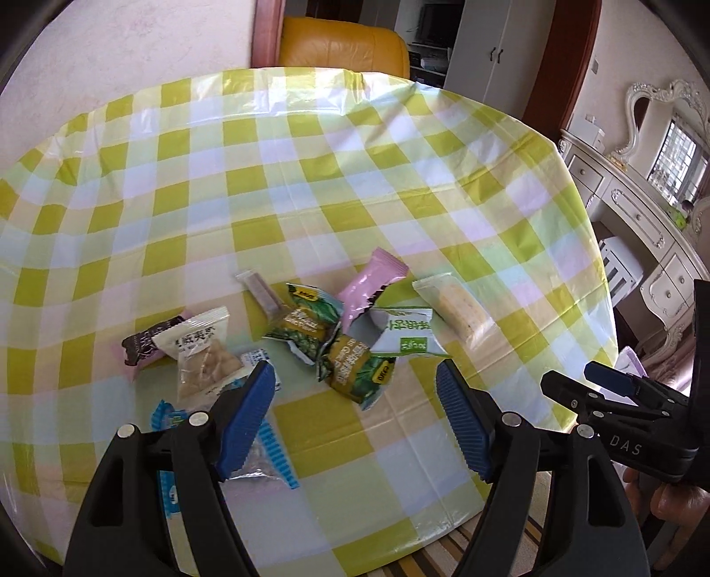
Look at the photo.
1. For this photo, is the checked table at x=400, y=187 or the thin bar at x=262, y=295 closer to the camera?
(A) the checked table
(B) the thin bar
B
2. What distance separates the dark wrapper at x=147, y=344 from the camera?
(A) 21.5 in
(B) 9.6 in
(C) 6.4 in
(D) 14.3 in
C
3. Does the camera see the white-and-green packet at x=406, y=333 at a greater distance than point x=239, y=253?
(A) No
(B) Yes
A
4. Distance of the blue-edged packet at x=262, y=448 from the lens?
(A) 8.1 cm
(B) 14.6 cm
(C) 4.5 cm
B
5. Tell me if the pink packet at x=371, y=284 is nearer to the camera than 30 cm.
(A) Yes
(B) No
A
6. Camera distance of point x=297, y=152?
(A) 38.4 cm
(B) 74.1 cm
A
